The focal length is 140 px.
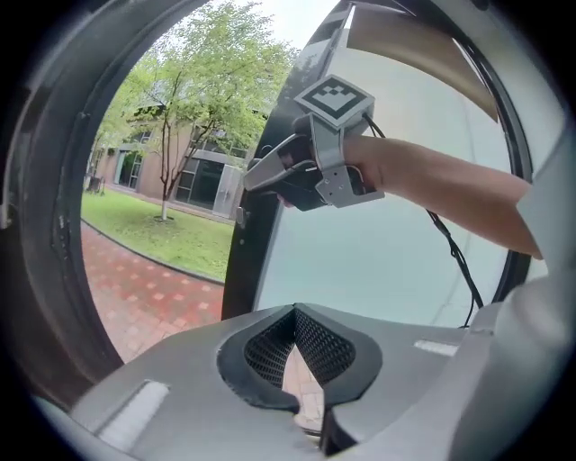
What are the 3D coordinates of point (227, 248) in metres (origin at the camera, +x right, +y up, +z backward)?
(-1.360, -0.364, -2.789)

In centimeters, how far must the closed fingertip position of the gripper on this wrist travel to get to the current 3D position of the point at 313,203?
11.3

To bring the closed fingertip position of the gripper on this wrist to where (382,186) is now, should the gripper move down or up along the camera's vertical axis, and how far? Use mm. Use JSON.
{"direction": "up", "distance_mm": 101}

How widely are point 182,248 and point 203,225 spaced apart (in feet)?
6.625

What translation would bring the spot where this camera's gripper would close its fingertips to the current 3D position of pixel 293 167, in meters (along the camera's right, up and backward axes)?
(-0.003, 0.125, -0.032)

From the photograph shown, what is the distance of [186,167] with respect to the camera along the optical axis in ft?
18.524

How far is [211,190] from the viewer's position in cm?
605.8

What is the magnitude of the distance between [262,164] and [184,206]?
307.49 inches

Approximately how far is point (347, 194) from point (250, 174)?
11.8 cm

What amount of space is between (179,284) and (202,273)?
0.343 m

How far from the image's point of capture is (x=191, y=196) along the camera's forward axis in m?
5.976

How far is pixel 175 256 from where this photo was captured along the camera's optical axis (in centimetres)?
175.0

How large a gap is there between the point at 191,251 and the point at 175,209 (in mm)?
4046

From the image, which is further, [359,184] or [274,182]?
[274,182]

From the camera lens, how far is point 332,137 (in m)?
0.109

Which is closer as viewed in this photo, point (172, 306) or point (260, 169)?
point (260, 169)

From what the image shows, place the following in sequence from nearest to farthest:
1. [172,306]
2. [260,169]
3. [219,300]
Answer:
[260,169], [172,306], [219,300]

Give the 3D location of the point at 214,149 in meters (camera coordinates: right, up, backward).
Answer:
(-3.755, 4.098, -5.679)

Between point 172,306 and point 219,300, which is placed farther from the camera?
point 219,300

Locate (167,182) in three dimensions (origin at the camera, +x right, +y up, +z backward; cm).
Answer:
(-334.0, 135.1, -285.1)

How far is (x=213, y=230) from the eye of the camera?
361.4 cm

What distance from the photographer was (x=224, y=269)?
193.4 centimetres

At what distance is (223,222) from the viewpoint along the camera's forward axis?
5.060 meters

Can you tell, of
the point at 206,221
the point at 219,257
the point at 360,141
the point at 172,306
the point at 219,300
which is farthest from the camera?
the point at 206,221

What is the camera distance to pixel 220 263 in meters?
2.081

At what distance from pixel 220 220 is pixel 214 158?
330.3 cm

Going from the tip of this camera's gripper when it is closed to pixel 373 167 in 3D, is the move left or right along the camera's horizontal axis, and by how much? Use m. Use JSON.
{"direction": "right", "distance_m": 0.077}
